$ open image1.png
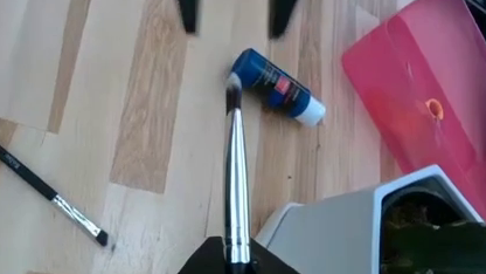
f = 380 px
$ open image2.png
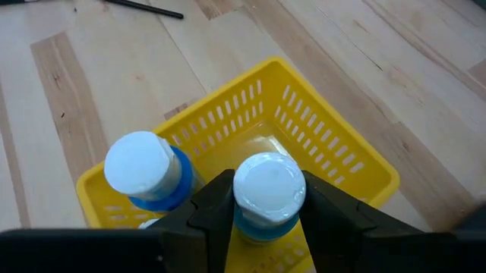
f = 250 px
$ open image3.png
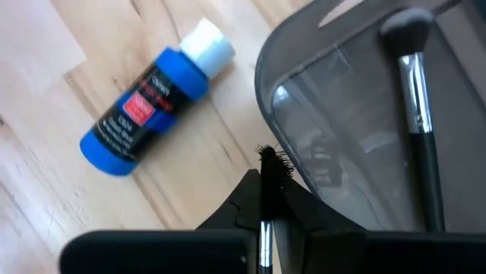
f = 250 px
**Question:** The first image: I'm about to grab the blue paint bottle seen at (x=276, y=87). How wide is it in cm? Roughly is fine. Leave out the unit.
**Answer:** 3

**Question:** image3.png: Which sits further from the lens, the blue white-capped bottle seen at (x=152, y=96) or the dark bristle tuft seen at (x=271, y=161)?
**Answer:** blue white-capped bottle

